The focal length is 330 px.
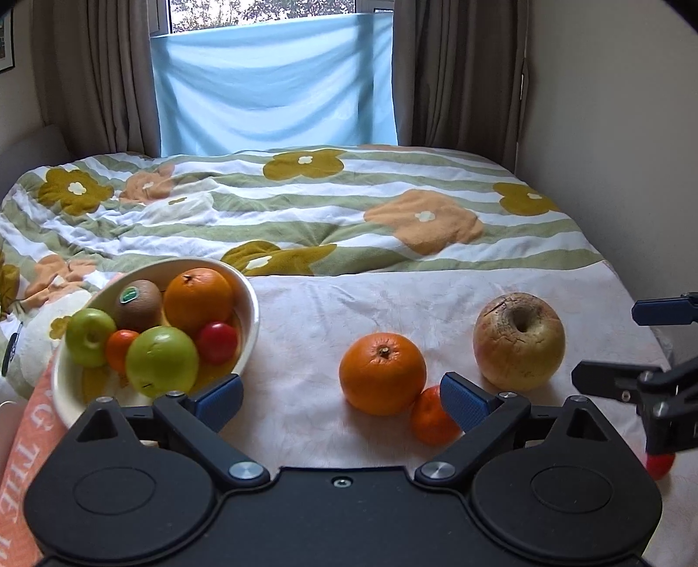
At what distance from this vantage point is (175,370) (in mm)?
195

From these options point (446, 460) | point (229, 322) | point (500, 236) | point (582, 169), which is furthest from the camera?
point (582, 169)

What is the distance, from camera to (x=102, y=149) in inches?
42.97

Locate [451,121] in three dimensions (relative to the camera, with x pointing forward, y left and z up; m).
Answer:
(1.201, -0.476, 0.789)

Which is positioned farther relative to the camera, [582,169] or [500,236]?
[582,169]

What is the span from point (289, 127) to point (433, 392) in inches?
57.33

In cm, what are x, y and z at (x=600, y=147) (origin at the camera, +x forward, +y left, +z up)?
(67.9, -80.5, 48.5)

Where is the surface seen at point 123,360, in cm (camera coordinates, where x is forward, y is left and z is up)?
(21.0, 17.1, -4.4)

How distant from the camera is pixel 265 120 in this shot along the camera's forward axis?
4.259ft

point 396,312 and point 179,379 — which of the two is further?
point 396,312

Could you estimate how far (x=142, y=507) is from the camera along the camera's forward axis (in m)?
0.043

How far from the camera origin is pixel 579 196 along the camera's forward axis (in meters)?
0.844

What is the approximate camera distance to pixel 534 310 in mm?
202

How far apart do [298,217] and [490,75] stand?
1.079 metres

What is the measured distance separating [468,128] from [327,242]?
98.7 cm

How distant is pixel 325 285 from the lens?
1.027 feet

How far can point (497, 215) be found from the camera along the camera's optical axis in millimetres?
779

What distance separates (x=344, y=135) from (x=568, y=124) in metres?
0.983

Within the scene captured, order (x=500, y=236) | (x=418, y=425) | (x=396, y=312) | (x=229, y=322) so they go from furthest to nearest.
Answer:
(x=500, y=236) → (x=396, y=312) → (x=229, y=322) → (x=418, y=425)

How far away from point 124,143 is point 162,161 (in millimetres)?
340

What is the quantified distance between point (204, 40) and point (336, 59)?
0.612 m

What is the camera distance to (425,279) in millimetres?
331
